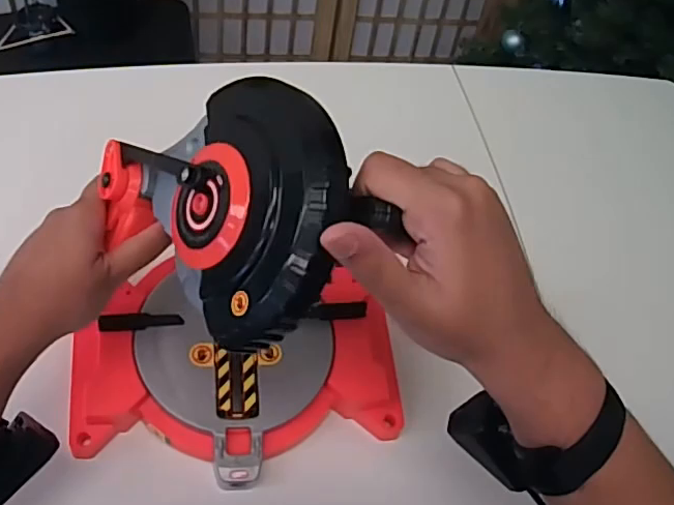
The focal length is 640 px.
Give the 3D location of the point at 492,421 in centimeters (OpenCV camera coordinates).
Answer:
(9.5, 9.7, 35.8)

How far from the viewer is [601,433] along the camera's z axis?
31.2 centimetres

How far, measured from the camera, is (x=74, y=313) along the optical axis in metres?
0.344

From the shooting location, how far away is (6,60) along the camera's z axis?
3.374ft

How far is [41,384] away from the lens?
482mm

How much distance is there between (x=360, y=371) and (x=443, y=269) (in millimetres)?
219

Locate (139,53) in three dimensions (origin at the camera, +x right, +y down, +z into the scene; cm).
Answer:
(-43.0, -44.8, 132.2)

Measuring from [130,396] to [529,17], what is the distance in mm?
1250

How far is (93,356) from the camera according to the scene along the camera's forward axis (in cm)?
44.7

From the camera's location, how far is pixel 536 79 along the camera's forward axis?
0.770 m

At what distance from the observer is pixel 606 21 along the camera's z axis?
37.78 inches

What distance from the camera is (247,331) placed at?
0.292 m

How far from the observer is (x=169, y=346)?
0.462m

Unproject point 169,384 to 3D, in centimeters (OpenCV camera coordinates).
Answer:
(-12.0, 9.8, 44.8)

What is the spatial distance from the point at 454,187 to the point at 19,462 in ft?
0.972
